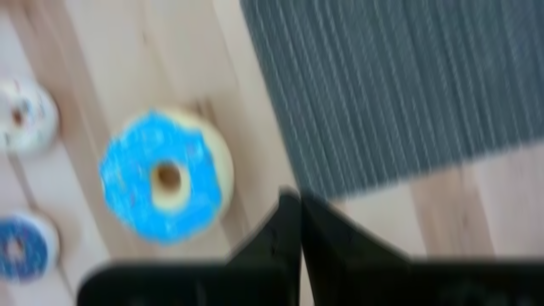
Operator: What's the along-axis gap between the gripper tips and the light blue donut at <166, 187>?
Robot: The along-axis distance from the fingertips to the light blue donut at <166, 187> works out to 6.3 cm.
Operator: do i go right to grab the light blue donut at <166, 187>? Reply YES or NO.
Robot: NO
